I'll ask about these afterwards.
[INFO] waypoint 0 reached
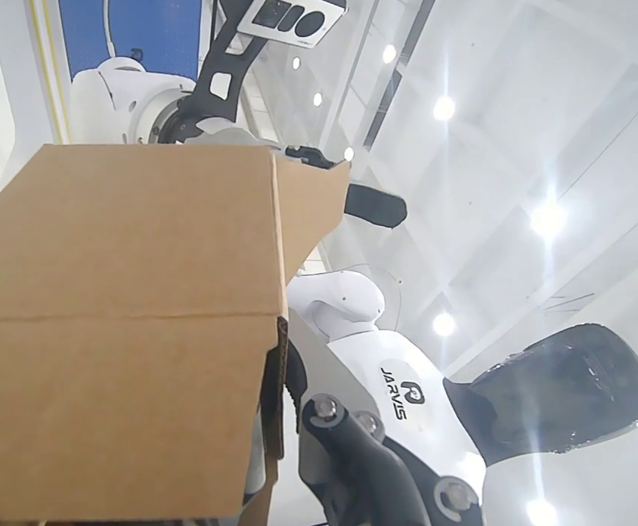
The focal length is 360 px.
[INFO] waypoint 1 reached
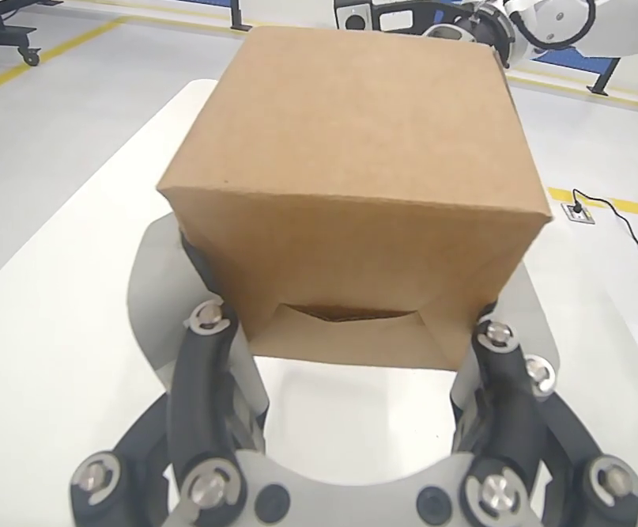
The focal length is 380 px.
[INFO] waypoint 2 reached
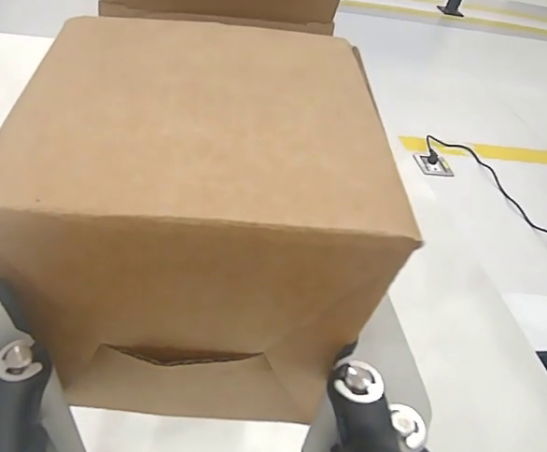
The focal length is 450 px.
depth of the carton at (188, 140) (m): 0.09
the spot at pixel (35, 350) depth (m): 0.08
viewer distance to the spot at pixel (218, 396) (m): 0.11
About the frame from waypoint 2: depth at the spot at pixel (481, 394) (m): 0.33
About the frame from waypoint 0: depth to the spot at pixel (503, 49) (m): 4.61
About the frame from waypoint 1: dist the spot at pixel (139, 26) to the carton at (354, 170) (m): 3.32
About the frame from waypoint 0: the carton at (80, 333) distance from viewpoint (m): 0.06
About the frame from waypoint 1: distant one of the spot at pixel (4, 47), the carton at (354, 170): spot at pixel (4, 47)
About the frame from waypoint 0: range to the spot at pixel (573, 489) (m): 3.41
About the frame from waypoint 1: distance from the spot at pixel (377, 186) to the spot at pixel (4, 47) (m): 3.10
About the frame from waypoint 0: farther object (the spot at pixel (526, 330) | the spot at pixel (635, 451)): spot at pixel (526, 330)
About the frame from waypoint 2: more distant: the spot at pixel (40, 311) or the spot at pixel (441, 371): spot at pixel (441, 371)
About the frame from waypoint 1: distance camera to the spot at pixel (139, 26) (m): 2.65
